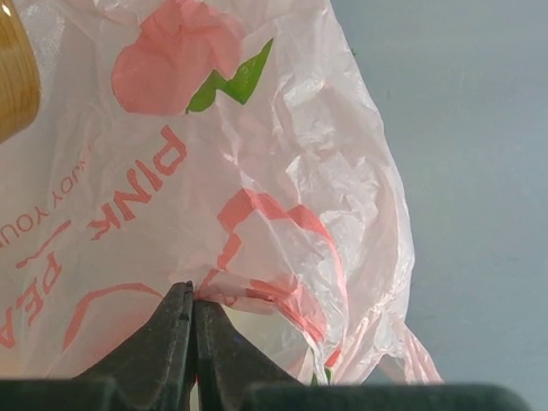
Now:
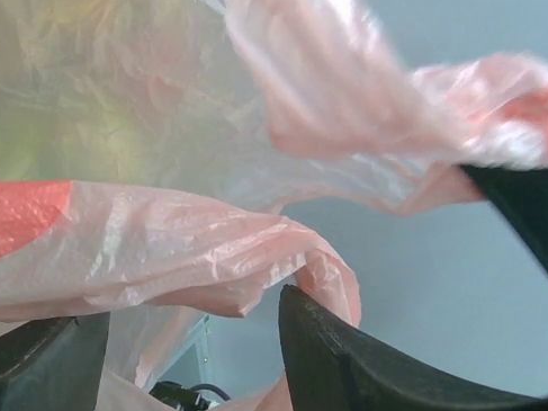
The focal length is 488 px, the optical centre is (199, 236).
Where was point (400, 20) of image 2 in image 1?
[520, 198]
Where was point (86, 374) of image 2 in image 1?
on the gripper
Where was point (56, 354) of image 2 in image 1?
on the gripper
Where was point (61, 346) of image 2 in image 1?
on the gripper
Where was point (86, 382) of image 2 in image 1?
on the gripper
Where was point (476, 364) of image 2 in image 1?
out of view
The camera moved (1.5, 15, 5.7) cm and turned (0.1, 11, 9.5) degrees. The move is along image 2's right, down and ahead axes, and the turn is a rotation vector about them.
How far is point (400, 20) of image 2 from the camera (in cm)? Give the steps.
Same point in image 1: (520, 198)
Lens distortion: small
Corrected for the turn = (520, 198) rotated by (-0.1, -11, -9.5) degrees = (391, 162)
Parallax in y = 162 − 20 = 142 px
Pixels from centre = 162 − 236 = -74 px
Depth = (focal length × move down − pixels from centre × move ahead) / parallax = (488 × 15 − (-74) × 5.7) / 142 = (7320 − (-421.8)) / 142 = 7741.8 / 142 = 54.5 cm
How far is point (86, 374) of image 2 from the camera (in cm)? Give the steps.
Same point in image 1: it moves with the camera, so can't triangulate
Estimated depth ≈ 12.0 cm
